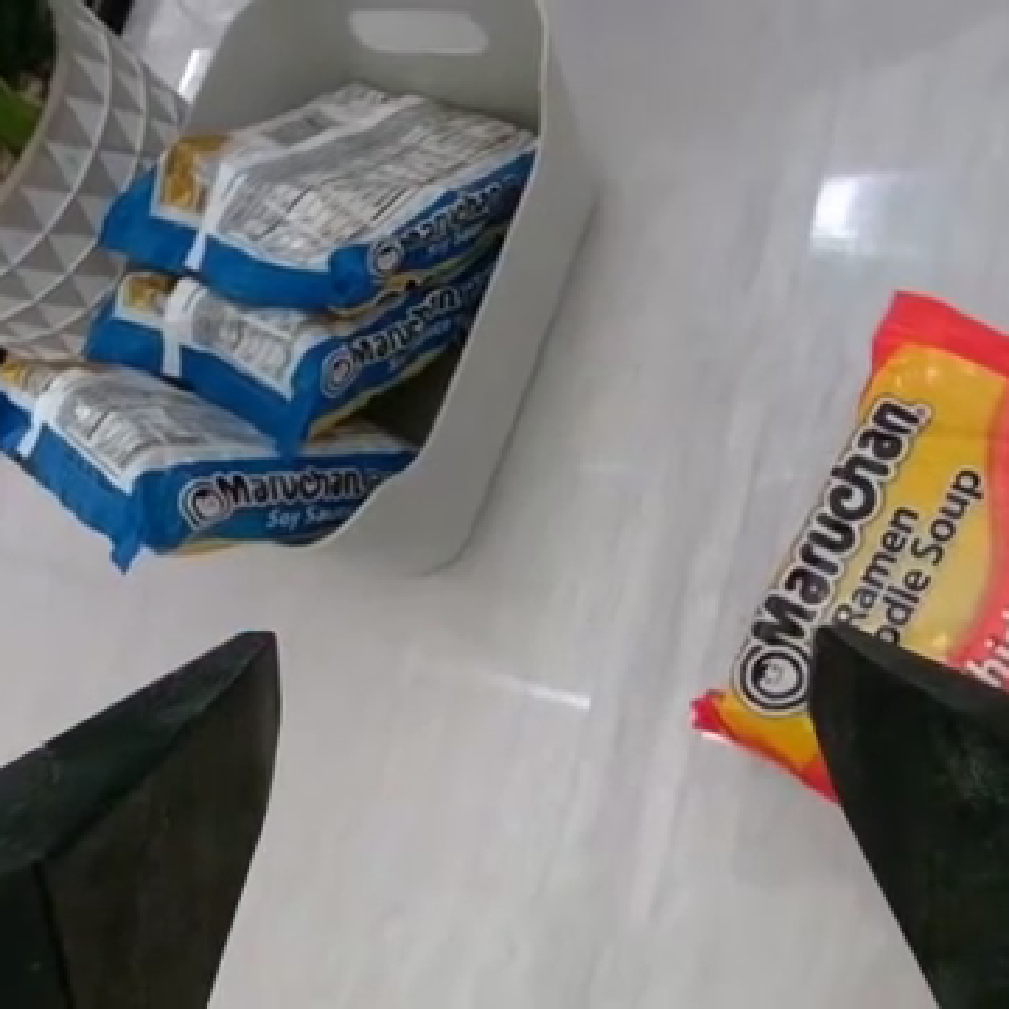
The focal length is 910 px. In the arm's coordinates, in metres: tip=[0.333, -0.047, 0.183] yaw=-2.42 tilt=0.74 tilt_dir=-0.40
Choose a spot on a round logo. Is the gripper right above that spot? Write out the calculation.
Round logo: at (769, 662)
Going straight down, the gripper lands at: (729, 744)
Offset right in the image ≈ 0.013 m
Offset up in the image ≈ 0.022 m
Image right, in the arm's axes = (cos(yaw), sin(yaw)) = (cos(-2.42), sin(-2.42)) = (-0.751, -0.661)
Image up, in the arm's axes = (-sin(yaw), cos(yaw)) = (0.661, -0.751)
Move = offset right * image right + offset up * image up = 0.013 * (-0.751, -0.661) + 0.022 * (0.661, -0.751) = (0.005, -0.025) m
Target = tip + move = (0.333, -0.047) + (0.005, -0.025) = (0.338, -0.072) m
Length of the move = sqrt(0.005^2 + (-0.025)^2) = 0.025 m
Lined up (within 0.02 m)? 0.025 >= 0.02, so no
